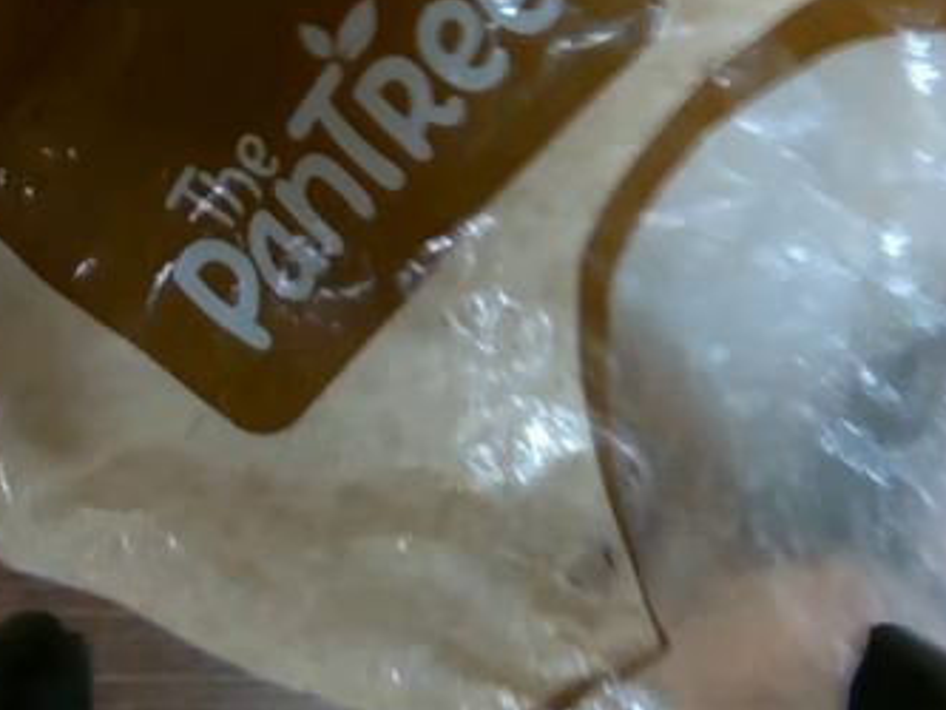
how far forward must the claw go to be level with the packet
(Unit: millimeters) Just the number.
32

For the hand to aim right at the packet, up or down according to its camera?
up

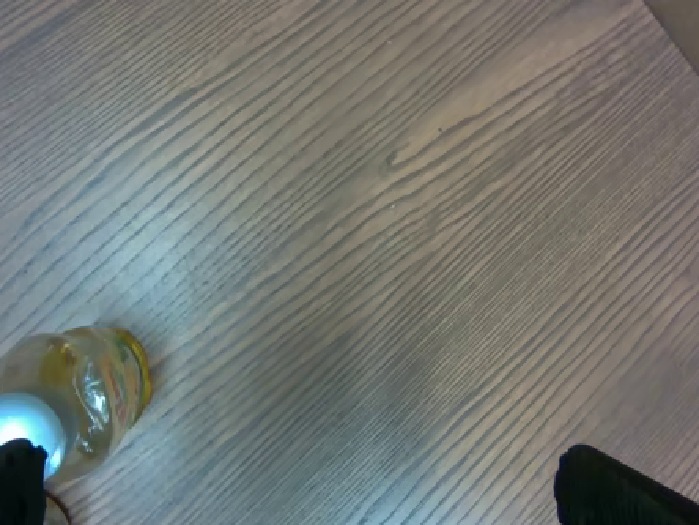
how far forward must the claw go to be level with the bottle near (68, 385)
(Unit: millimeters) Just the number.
83

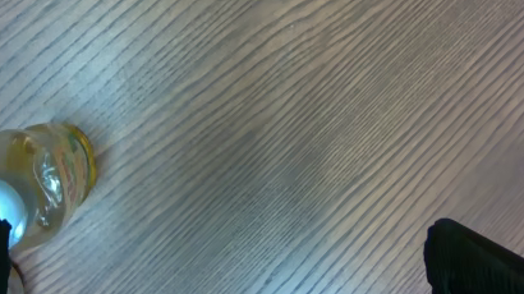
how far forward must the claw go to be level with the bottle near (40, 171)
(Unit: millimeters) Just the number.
103

